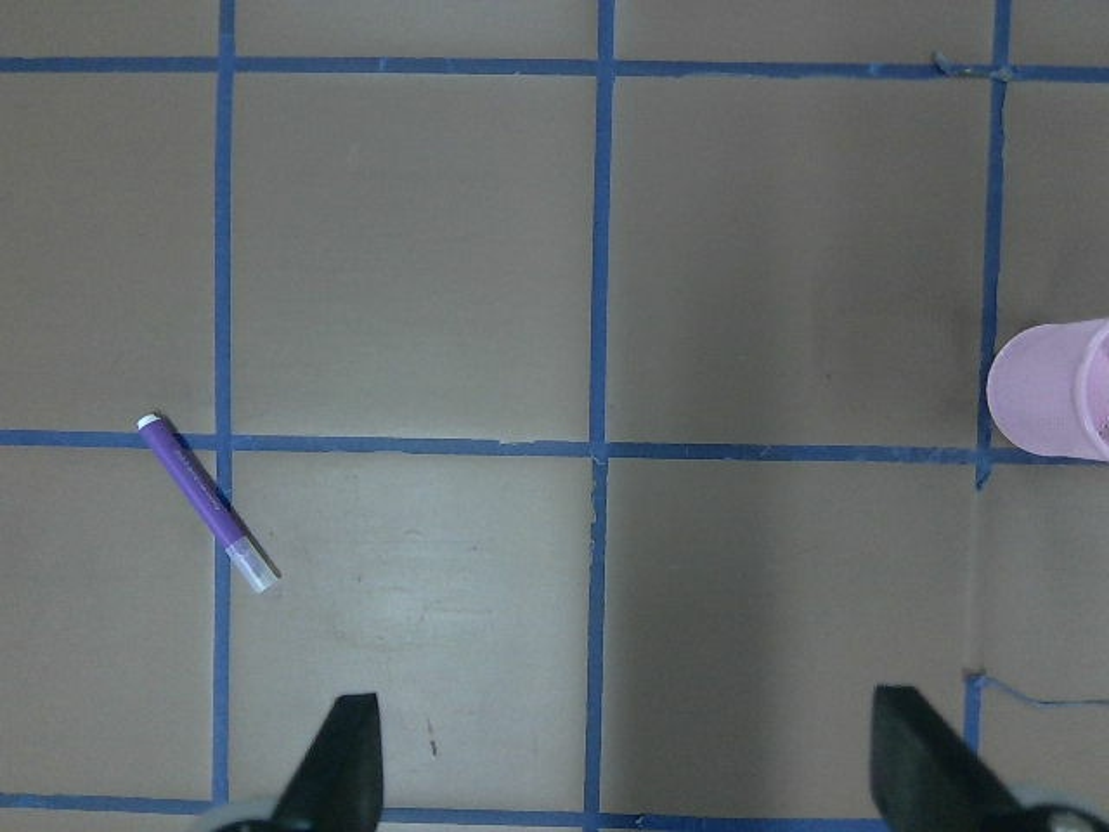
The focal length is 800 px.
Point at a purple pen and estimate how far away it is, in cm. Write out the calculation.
Position in the image: (198, 493)
Edges: (146, 417), (269, 587)
Size in the image = √((269 − 146)² + (587 − 417)²) = 210 px
Actual size ≈ 13.5 cm
Depth = focal length × actual size ÷ size in the image = 800 × 13.5 ÷ 210 = 51.4 cm
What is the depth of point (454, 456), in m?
0.516
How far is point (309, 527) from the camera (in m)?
0.520
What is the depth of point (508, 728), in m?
0.521
